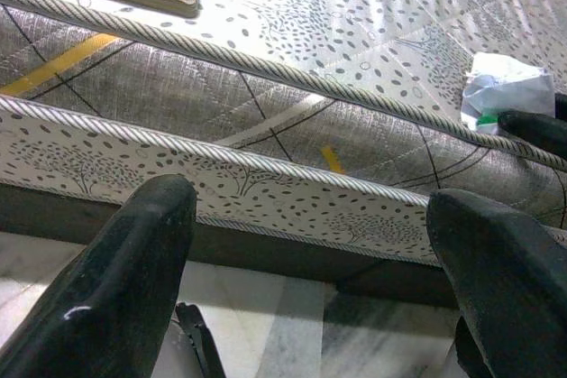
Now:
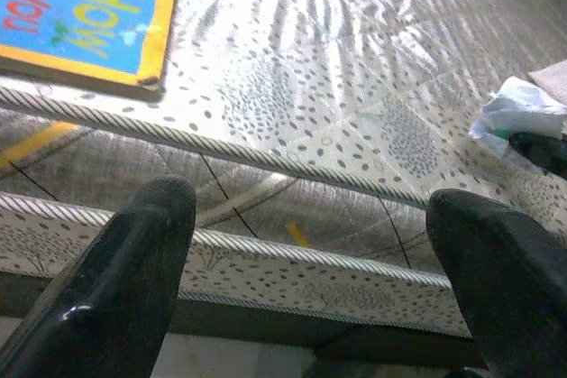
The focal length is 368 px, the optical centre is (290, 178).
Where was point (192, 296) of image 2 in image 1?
[224, 223]
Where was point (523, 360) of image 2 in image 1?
on the gripper
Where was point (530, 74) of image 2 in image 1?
out of view
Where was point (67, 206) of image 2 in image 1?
[109, 122]
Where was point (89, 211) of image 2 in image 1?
[131, 128]
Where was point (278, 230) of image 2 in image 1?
[313, 153]
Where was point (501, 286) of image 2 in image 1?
on the gripper
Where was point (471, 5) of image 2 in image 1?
out of view
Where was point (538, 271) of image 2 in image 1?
on the gripper
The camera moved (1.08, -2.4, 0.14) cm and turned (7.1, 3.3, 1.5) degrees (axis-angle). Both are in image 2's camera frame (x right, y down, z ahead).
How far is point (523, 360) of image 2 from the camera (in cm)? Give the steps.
Match in image 1: it moves with the camera, so can't triangulate
Depth by eye ~ 6.5 cm
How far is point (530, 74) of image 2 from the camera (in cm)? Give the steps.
Match in image 1: out of view, so can't triangulate
Depth by eye ~ 56.5 cm
